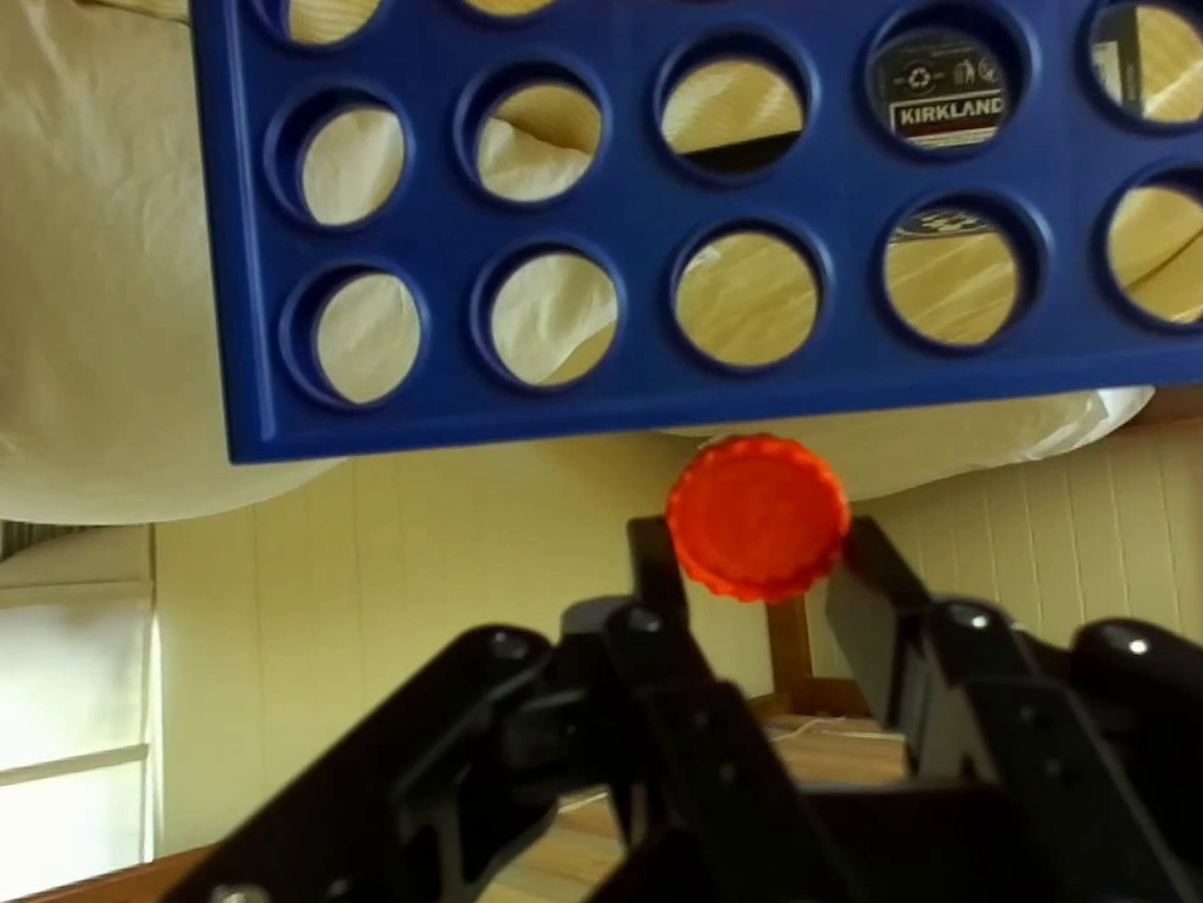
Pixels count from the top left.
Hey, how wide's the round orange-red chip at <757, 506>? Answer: approximately 31 millimeters
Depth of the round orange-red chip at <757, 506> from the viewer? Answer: approximately 157 millimeters
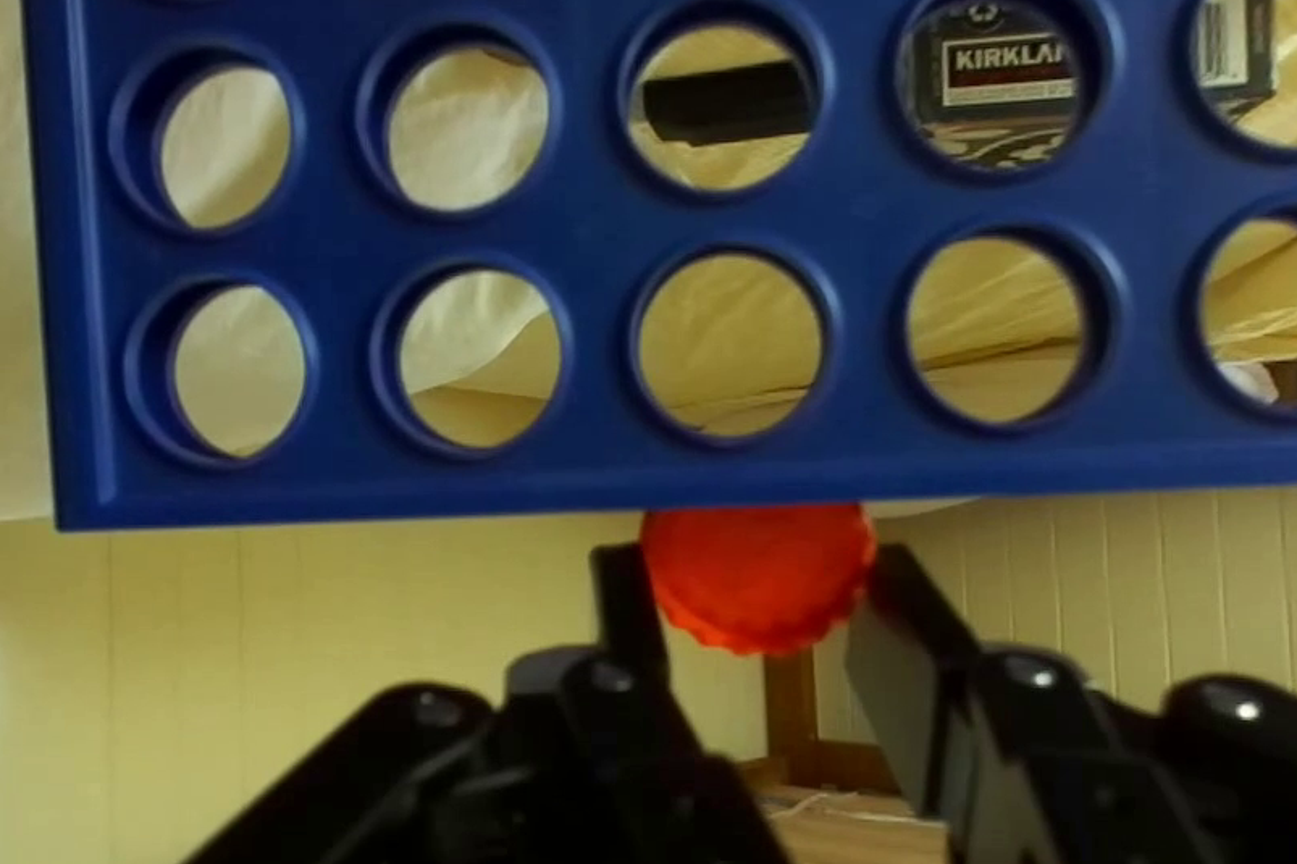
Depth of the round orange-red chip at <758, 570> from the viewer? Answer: approximately 157 millimeters
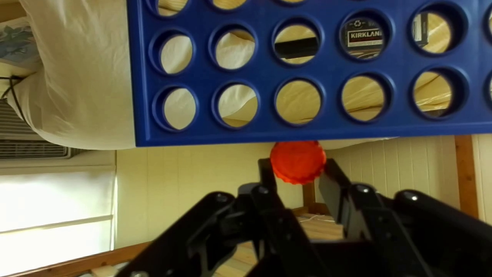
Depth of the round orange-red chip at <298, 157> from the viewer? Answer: approximately 157 millimeters
